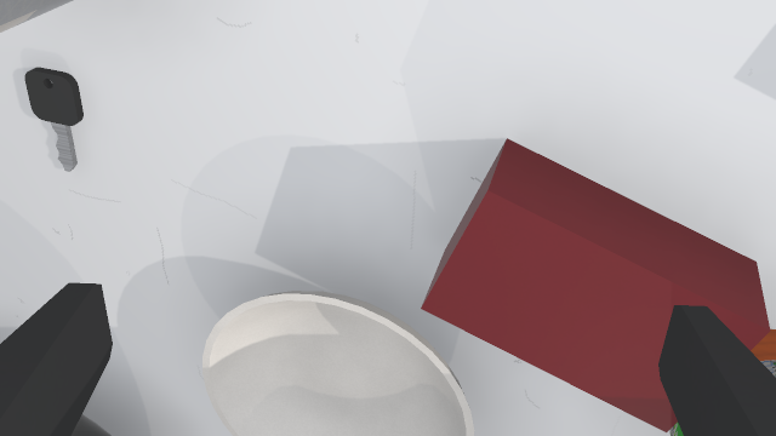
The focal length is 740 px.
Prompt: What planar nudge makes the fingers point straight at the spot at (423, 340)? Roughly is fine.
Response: Right 0.01 meters / down 0.10 meters

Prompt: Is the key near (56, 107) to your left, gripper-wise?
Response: Yes

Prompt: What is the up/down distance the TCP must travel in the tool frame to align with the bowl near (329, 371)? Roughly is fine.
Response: Down 0.14 meters

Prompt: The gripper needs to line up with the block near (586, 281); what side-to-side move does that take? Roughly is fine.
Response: Right 0.05 meters

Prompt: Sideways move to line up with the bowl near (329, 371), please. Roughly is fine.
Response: Left 0.03 meters

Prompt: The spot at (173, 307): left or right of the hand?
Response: Left

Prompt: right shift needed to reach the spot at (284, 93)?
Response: No

